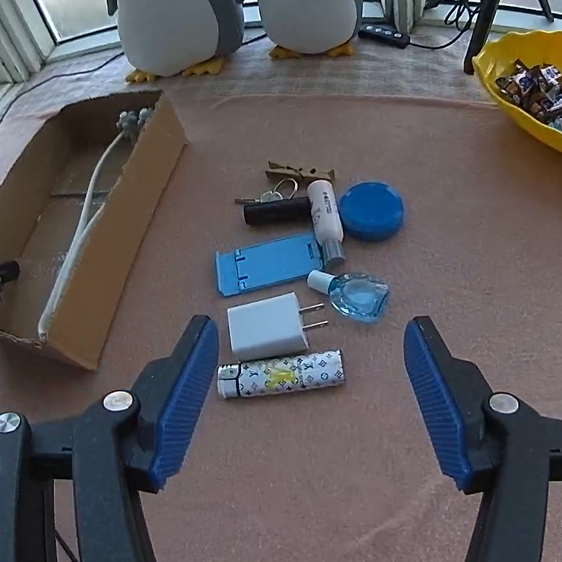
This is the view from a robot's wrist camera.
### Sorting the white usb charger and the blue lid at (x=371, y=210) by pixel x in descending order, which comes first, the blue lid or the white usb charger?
The blue lid

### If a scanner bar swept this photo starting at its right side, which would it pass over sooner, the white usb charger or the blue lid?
The blue lid

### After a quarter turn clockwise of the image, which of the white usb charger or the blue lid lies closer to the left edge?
The white usb charger

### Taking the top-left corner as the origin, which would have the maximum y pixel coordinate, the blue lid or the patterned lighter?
The patterned lighter

